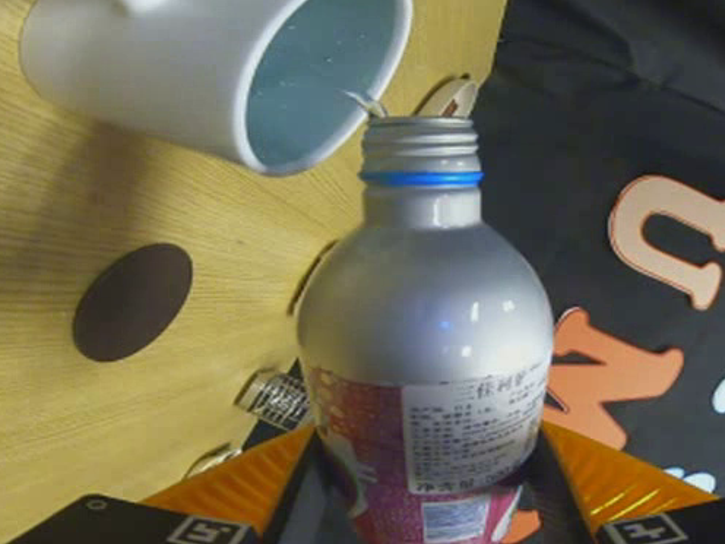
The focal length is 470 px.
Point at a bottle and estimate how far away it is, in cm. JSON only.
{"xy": [426, 310], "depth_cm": 9.6}
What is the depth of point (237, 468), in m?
0.106
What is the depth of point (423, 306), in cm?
9.6
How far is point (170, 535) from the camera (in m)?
0.063
